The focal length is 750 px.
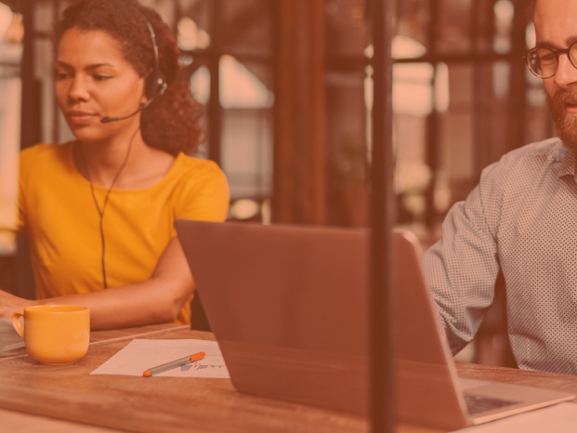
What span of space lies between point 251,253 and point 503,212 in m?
0.90

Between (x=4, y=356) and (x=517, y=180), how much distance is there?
1.10 m

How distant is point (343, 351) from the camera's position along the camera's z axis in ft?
2.77

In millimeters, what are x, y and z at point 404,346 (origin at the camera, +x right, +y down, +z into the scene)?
(124, 138, 791)

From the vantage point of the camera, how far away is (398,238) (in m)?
0.74

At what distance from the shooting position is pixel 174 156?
217 cm

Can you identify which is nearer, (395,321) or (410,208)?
(395,321)

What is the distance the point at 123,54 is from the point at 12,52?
95 centimetres

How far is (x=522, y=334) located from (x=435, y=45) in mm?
4358

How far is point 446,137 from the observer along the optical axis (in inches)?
230

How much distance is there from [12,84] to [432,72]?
3605mm

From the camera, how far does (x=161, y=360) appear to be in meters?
1.23

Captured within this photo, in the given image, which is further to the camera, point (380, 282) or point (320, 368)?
point (320, 368)

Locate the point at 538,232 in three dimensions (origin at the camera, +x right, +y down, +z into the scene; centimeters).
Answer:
(53, 3, 155)

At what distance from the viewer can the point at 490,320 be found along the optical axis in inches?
216

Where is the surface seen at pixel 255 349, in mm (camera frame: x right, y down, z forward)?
(-41, 168, 944)

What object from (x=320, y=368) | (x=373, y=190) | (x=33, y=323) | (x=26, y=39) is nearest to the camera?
(x=373, y=190)

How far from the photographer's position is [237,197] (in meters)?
5.61

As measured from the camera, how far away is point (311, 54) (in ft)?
19.1

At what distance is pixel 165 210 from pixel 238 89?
12.0 ft

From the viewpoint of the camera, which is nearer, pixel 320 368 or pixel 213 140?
pixel 320 368

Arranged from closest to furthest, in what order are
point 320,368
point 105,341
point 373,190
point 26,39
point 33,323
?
point 373,190 → point 320,368 → point 33,323 → point 105,341 → point 26,39

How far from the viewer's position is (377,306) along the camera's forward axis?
64 cm
